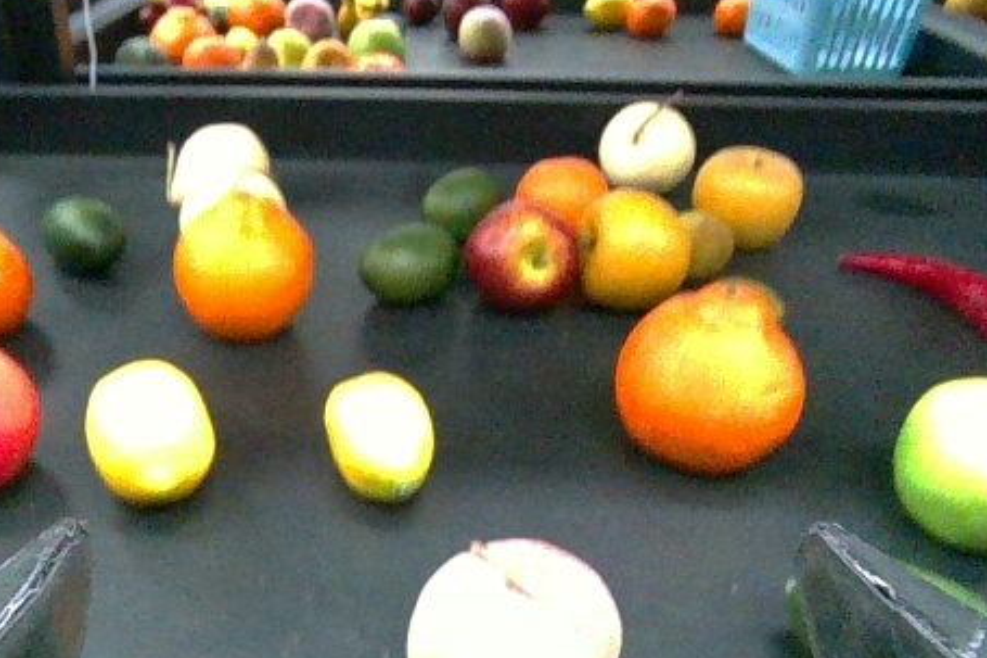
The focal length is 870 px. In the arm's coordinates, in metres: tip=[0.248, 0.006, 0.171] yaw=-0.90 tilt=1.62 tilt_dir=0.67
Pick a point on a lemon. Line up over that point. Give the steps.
Lemon: at (380, 437)
Spot straight below the gripper: below the image
Gap right in the image ≈ -0.008 m
Gap up in the image ≈ 0.307 m
Image right, in the arm's axes = (cos(yaw), sin(yaw)) = (cos(-0.90), sin(-0.90)) = (0.622, -0.783)
Image up, in the arm's axes = (-sin(yaw), cos(yaw)) = (0.783, 0.622)
Move = gap right * image right + gap up * image up = -0.008 * (0.622, -0.783) + 0.307 * (0.783, 0.622) = (0.235, 0.197) m
New position = tip + move = (0.248, 0.006) + (0.235, 0.197) = (0.483, 0.203) m
Distance to move = sqrt(0.235^2 + 0.197^2) = 0.307 m
Lined up already (within 0.02 m)? 0.307 >= 0.02, so no
